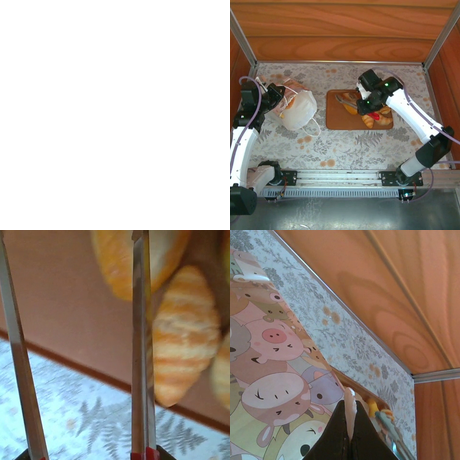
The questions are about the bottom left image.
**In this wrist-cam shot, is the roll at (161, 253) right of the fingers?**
Yes.

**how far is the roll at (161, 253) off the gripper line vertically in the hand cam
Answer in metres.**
0.076 up

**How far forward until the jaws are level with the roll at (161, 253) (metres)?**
0.168

